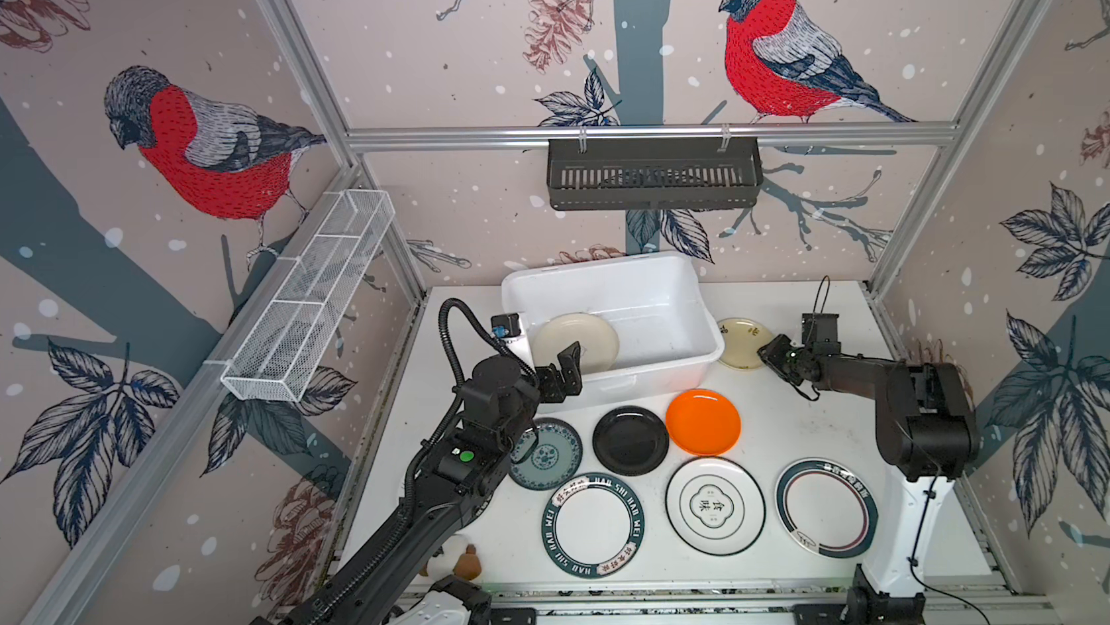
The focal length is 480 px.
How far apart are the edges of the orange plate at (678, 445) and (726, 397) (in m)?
0.150
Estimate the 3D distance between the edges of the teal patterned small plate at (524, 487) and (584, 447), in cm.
13.4
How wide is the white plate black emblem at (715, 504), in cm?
16.8
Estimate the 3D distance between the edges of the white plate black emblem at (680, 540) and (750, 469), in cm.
18.6
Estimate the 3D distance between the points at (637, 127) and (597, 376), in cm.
50.1
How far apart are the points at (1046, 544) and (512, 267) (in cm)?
118.9
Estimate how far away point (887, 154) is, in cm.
102.3
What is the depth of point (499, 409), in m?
0.576
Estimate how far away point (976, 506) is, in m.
0.926
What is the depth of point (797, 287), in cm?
126.4
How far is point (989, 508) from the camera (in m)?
0.909
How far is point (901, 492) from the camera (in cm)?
59.1
